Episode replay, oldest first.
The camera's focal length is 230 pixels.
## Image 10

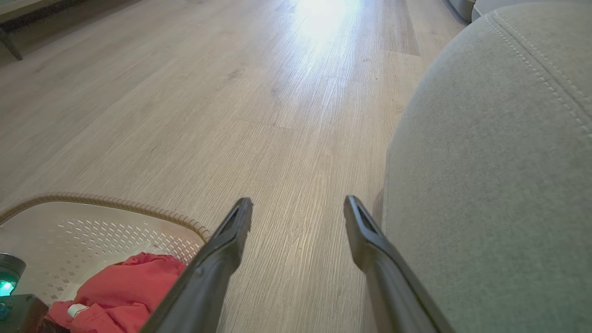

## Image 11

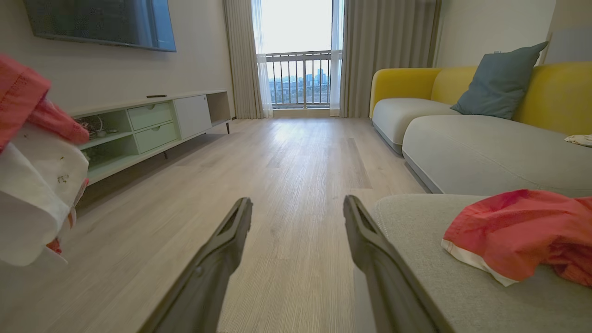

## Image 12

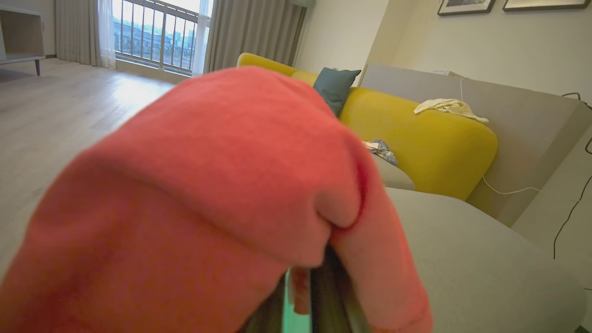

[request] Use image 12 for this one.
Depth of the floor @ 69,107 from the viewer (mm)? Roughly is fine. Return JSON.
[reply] {"answer_mm": 1475}
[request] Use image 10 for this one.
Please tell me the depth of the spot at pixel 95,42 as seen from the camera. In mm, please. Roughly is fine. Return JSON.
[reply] {"answer_mm": 930}
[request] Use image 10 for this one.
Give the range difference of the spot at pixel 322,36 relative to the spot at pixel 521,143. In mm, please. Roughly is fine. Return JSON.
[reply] {"answer_mm": 886}
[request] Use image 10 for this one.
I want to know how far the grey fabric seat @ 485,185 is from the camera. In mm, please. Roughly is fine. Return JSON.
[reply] {"answer_mm": 138}
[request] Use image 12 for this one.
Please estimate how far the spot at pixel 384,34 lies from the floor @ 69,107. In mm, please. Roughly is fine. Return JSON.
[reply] {"answer_mm": 2500}
